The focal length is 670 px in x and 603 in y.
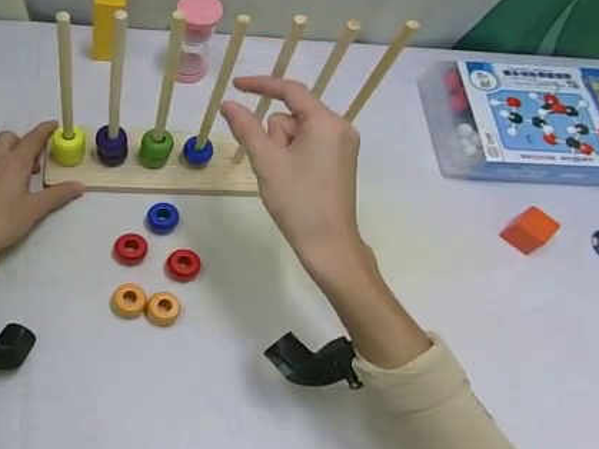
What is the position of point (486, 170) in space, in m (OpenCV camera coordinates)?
(0.171, -0.058, 0.681)

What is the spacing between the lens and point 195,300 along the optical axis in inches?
22.27

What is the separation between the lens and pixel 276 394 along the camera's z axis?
550 mm

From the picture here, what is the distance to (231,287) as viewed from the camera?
1.890 feet

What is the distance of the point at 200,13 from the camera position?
58.0 cm

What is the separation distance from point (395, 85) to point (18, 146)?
1.316 ft

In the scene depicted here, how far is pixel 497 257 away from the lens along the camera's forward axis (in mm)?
682

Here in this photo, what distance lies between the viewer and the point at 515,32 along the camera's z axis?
30.83 inches

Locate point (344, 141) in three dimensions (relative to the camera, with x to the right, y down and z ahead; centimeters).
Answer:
(2.8, -5.9, 44.1)

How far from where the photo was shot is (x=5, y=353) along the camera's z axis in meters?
0.475

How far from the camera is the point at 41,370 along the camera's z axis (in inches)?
19.81

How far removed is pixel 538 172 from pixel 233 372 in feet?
1.205

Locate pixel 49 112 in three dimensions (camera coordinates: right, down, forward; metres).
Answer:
(-0.234, -0.116, 0.596)

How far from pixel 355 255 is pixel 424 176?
0.886 feet

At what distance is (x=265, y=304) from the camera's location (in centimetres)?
57.4
